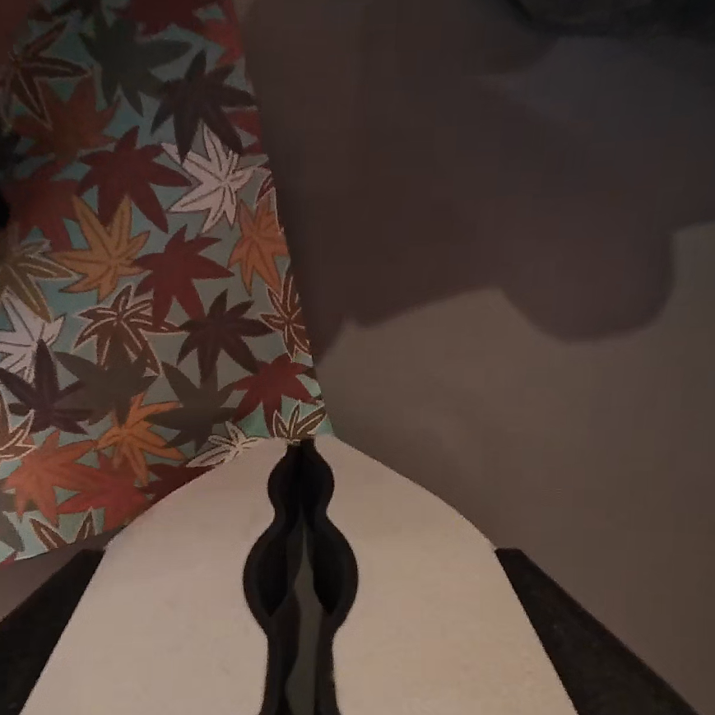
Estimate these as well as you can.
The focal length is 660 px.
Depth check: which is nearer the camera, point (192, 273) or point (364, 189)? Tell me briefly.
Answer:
Point (192, 273), it seems.
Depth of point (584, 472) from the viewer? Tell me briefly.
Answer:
Estimated at 16.2cm.
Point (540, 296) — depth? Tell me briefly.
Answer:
Approximately 17.4cm.
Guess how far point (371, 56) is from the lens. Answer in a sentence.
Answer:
That's 18.3cm.
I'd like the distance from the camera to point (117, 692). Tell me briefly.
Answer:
Somewhere near 6.6cm.
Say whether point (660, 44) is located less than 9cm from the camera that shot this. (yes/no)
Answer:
No.
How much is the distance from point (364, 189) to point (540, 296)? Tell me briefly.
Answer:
Somewhere around 5.0cm.
